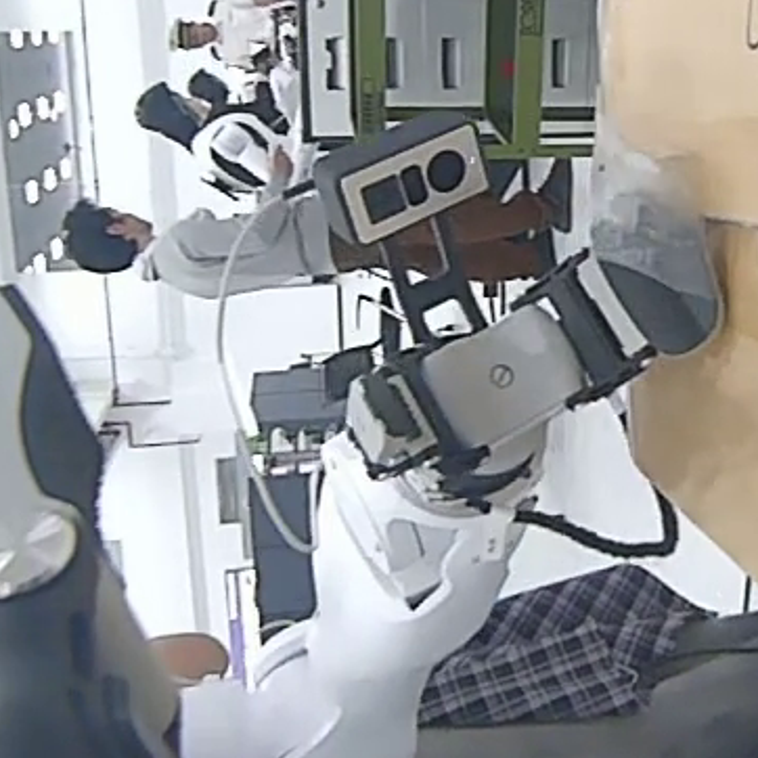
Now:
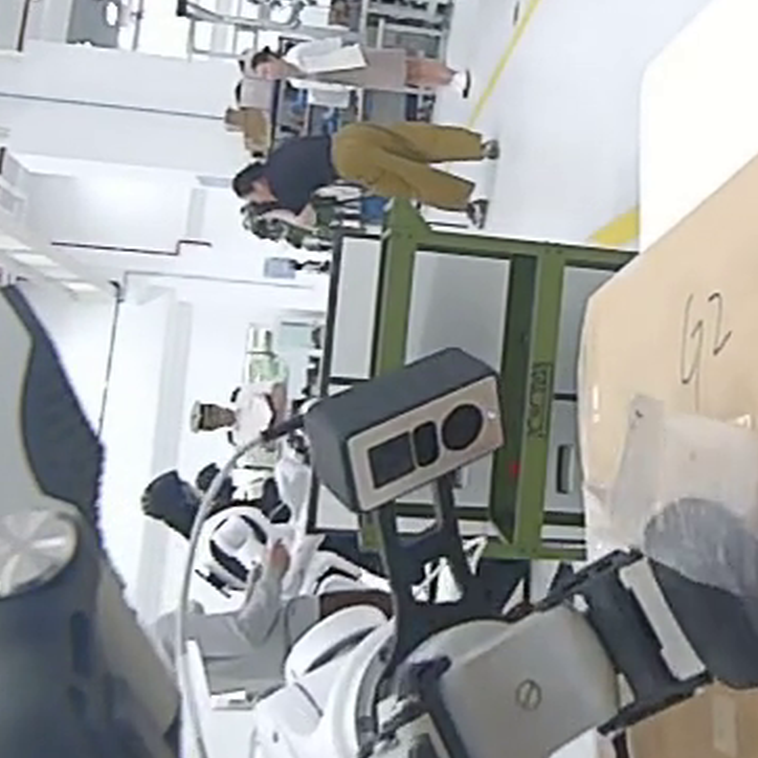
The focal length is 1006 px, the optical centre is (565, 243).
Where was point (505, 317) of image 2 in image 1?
out of view
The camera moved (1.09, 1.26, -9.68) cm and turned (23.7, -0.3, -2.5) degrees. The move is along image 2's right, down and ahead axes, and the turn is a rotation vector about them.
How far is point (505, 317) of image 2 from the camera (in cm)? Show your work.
In image 1: out of view, so can't triangulate
Depth ≈ 226.8 cm
